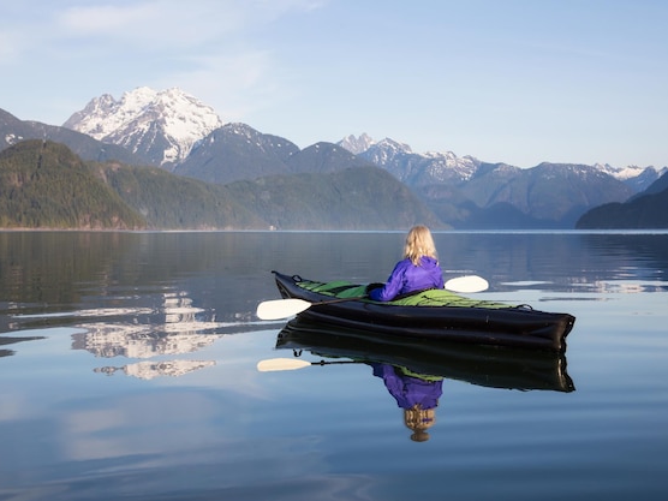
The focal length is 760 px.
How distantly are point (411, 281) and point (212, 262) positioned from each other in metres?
37.6

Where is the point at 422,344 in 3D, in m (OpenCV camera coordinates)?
(1.93, 2.05, 16.49)

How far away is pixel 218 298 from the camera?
2771 cm

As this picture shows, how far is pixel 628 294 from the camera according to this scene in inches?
1108

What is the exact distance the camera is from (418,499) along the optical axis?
23.7ft

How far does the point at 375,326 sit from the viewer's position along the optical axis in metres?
17.5

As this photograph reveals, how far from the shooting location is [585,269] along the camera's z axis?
4337cm

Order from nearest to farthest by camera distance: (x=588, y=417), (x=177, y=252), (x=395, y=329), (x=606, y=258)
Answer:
1. (x=588, y=417)
2. (x=395, y=329)
3. (x=606, y=258)
4. (x=177, y=252)

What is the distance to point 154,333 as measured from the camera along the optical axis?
18.8 meters

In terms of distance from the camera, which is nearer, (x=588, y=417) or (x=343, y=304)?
(x=588, y=417)

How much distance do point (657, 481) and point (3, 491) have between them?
6598mm

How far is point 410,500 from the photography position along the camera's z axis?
719cm

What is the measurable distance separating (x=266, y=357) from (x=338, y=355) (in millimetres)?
1533

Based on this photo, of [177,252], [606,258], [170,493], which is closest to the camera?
[170,493]

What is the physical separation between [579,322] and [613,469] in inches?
523

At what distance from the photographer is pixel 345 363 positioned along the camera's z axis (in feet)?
49.3

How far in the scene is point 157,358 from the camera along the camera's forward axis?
15419 mm

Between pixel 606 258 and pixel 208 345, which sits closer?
pixel 208 345

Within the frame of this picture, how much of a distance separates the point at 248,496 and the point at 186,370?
23.1 feet

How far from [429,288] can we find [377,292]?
52.6 inches

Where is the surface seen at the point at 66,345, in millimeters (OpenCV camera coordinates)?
(-6036, 2146, 17217)

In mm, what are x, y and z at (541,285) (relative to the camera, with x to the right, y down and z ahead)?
(8953, 1508, 32464)

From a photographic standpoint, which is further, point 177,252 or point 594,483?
point 177,252
